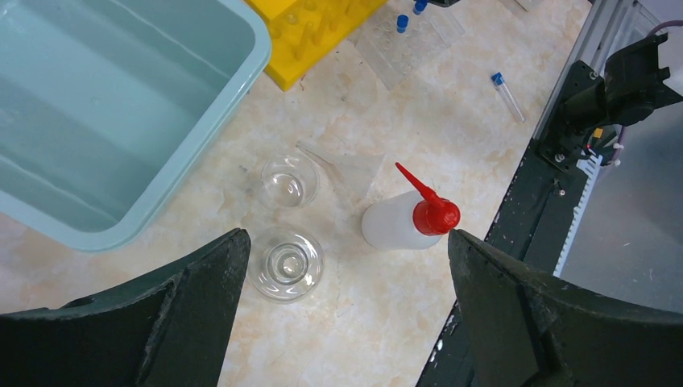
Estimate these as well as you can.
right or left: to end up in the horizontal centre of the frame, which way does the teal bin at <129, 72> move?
Right.
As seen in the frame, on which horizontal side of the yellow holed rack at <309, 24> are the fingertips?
Right.
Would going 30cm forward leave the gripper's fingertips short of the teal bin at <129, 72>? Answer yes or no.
No.
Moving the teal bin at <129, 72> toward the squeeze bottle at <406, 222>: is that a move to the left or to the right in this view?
Right.
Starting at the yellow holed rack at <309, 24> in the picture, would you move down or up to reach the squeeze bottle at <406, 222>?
Down.
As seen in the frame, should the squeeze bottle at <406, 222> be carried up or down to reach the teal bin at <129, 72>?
Up.
